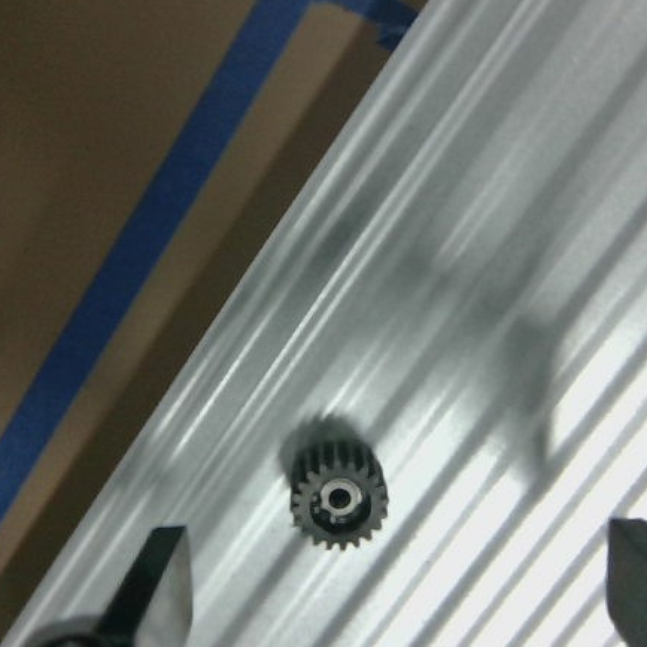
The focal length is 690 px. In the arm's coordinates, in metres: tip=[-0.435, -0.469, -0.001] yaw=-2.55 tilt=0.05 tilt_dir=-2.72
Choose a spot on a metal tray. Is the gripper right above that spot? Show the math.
Metal tray: pixel (577, 230)
Where the gripper would land: (392, 532)
Error right in the image ≈ 0.042 m
Error up in the image ≈ 0.070 m
Image right, in the arm's axes = (cos(yaw), sin(yaw)) = (cos(-2.55), sin(-2.55)) = (-0.830, -0.558)
Image up, in the arm's axes = (-sin(yaw), cos(yaw)) = (0.558, -0.830)
Move = error right * image right + error up * image up = 0.042 * (-0.830, -0.558) + 0.070 * (0.558, -0.830) = (0.004, -0.082) m
New position = tip + move = (-0.435, -0.469) + (0.004, -0.082) = (-0.431, -0.551) m
Distance to move = sqrt(0.004^2 + (-0.082)^2) = 0.082 m
Lined up (within 0.02 m)? 0.082 >= 0.02, so no
